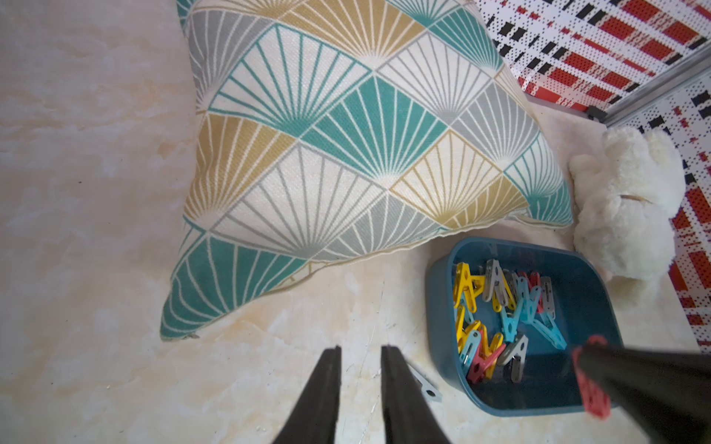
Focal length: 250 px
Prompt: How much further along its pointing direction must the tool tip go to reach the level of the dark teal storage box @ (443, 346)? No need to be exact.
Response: 11 cm

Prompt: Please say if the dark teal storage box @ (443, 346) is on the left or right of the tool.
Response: right

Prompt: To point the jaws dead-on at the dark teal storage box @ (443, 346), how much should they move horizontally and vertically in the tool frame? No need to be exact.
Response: right by 9 cm, down by 14 cm

